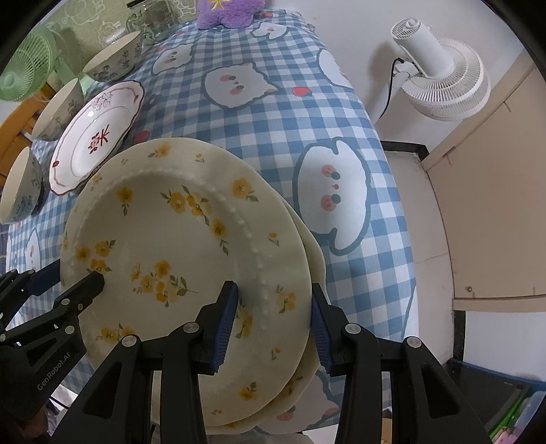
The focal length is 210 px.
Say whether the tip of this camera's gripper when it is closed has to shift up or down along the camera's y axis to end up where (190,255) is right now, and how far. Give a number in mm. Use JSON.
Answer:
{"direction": "up", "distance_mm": 23}

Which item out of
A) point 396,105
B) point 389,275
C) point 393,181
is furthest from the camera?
point 396,105

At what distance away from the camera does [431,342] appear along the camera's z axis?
77.1 cm

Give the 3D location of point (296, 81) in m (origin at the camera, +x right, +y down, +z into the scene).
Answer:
(0.030, -0.186, 0.206)

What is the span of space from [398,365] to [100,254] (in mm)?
207

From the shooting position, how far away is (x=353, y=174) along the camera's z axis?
0.177 meters

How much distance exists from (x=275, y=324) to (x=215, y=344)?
0.039 metres

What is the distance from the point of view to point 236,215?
0.112 metres

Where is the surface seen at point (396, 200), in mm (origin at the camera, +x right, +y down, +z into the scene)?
(118, -32, 172)

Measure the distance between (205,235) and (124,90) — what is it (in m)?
0.258

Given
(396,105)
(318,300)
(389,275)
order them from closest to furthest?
(318,300)
(389,275)
(396,105)

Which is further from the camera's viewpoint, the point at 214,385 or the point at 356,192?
the point at 356,192

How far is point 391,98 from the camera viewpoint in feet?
1.366

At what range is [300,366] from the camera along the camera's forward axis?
111 millimetres

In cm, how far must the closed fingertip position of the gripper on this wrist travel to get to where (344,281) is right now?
6.4

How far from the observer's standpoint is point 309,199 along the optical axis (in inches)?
6.75

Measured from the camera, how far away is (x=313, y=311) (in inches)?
3.91

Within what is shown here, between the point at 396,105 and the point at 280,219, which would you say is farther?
the point at 396,105

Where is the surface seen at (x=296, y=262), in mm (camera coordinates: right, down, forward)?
(13, 14, 106)

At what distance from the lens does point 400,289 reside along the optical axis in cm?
15.5

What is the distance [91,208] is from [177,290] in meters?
0.095

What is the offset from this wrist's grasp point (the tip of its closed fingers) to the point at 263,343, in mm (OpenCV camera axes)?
(-5, 21, -27)

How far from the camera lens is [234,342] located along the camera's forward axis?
114mm

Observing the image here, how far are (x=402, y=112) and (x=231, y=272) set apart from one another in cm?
99.5

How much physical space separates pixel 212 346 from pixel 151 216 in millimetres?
108

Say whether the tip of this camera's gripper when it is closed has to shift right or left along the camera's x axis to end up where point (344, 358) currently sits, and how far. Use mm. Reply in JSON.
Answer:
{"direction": "right", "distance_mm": 26}

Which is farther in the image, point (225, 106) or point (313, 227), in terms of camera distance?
point (225, 106)
